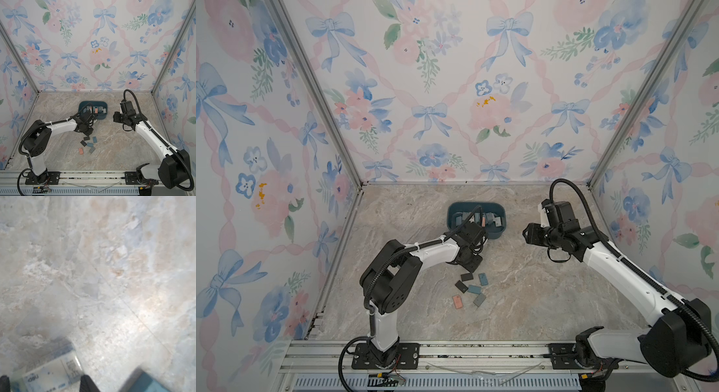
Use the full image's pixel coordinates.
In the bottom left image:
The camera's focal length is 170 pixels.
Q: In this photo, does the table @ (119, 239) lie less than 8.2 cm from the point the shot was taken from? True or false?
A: false
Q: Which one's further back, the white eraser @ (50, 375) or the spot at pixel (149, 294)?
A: the spot at pixel (149, 294)
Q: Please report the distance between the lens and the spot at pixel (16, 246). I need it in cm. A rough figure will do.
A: 9 cm
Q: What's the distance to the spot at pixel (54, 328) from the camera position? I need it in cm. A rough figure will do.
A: 10 cm
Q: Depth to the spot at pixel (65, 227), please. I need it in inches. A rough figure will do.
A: 4 in
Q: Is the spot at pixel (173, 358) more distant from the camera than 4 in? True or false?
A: true
